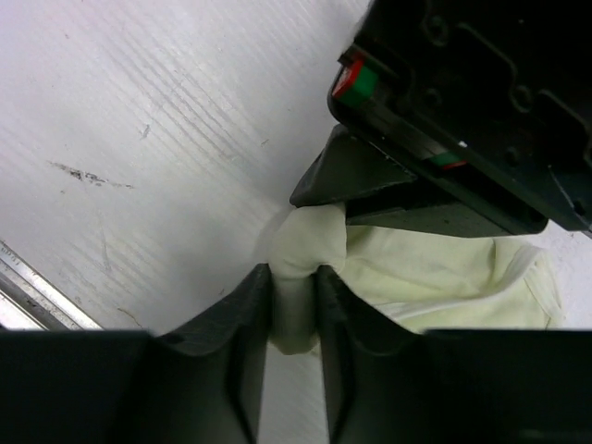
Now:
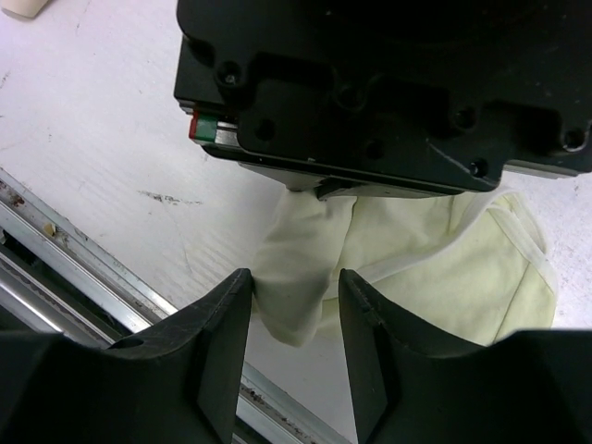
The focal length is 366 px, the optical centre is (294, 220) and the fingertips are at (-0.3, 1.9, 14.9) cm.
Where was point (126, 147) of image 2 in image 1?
[37, 104]
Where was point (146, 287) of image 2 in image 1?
[46, 283]
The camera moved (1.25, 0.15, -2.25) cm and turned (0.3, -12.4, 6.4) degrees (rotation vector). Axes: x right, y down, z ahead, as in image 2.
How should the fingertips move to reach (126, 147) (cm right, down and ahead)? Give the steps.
Same point in image 1: (37, 104)
Lens distortion: small
With the camera's turn undone = (37, 104) rotated by (-0.3, 12.4, -6.4) degrees = (132, 141)
Disparity in x = 132 - 126 = 6 px, too small to triangulate
Depth by eye ~ 17.6 cm
Right of the camera ~ -8.2 cm
Down from the camera ~ -3.6 cm
From the fingertips = (right, down, depth) - fingertips = (-8.2, -3.6, 17.6) - (-0.3, 1.9, 14.9) = (-7.9, -5.5, 2.7) cm
Between the fingers? no
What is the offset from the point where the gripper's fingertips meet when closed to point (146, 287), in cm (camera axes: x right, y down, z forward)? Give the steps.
Same point in image 1: (46, 283)
Lens distortion: small, but the point shifts too little to triangulate reliably
Depth by eye ~ 17.7 cm
Right of the camera = (x - centre x) * depth / focal length = (146 - 294) * 17.7 / 366 = -7.2 cm
Down from the camera = (y - centre y) * depth / focal length = (287 - 220) * 17.7 / 366 = 3.2 cm
From the fingertips = (right, down, depth) - fingertips = (-7.2, 3.2, 17.7) - (-0.3, 1.9, 14.9) = (-6.9, 1.3, 2.8) cm
Between the fingers? no
